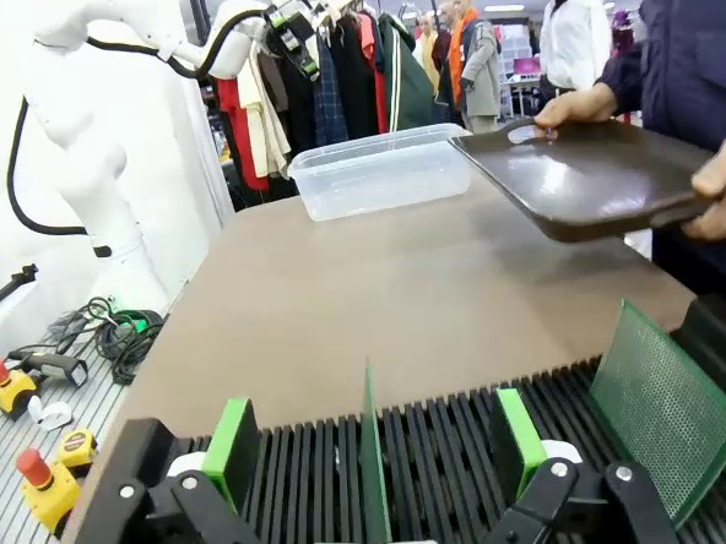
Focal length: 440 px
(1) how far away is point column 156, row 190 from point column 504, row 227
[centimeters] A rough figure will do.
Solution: 169 cm.
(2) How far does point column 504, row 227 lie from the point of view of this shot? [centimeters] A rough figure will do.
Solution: 60 cm.
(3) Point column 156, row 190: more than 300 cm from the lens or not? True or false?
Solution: False.
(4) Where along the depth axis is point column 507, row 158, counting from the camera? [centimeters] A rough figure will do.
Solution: 58 cm.
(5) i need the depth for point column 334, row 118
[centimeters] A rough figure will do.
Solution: 181 cm.
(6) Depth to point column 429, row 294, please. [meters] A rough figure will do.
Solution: 0.47 m.
